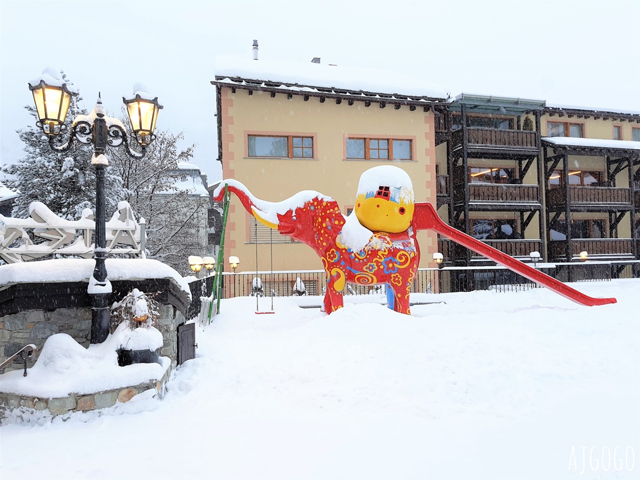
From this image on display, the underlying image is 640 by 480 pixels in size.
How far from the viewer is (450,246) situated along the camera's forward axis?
62.9 feet

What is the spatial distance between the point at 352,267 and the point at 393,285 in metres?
0.96

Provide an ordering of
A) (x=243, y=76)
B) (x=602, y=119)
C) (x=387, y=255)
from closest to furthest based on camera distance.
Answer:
(x=387, y=255) < (x=243, y=76) < (x=602, y=119)

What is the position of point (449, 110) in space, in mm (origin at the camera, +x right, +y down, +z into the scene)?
(5853, -5866, 19371)

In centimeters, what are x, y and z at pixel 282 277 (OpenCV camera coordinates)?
(-132, 133, 1509)

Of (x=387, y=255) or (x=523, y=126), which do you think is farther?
(x=523, y=126)

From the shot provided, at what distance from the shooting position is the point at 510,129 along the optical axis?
20806 mm

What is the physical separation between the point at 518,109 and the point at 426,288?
10808 mm

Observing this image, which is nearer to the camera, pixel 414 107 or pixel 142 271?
pixel 142 271

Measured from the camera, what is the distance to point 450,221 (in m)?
19.2

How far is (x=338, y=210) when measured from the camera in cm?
943

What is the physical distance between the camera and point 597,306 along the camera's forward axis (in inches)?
329

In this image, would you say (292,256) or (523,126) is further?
(523,126)

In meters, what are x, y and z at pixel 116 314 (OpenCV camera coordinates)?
(-2.56, 0.93, 5.38)

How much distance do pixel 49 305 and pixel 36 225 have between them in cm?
246

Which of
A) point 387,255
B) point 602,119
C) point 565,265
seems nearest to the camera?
point 387,255

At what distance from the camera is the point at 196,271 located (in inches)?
453

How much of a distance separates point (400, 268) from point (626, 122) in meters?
21.3

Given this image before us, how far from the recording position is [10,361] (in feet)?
15.4

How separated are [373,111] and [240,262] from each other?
26.1 ft

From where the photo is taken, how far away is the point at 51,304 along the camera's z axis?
492 cm

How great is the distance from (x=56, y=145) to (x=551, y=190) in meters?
21.5

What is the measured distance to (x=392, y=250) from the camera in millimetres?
9007
